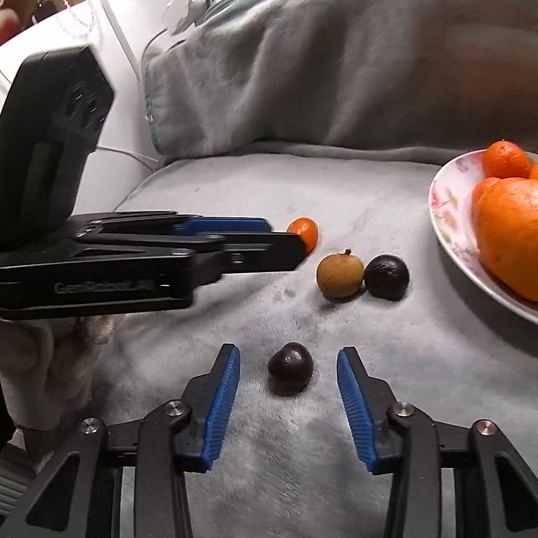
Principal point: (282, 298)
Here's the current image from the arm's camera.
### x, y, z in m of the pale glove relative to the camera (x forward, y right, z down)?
(0.099, -0.116, 0.040)

